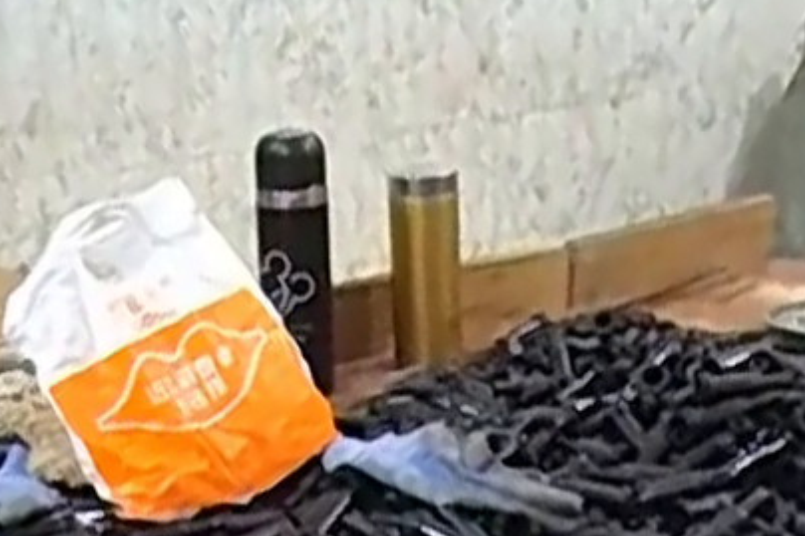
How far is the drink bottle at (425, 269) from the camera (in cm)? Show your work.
Edges: (423, 170), (427, 366)
Actual size ≈ 18.4 cm
Size in pixels = √((427 - 423)² + (366 - 170)²) = 196 px
Focal length ≈ 1440 px
Distance from the camera = focal length · actual size / size in pixels = 1440 · 18.4 / 196 = 135.2 cm
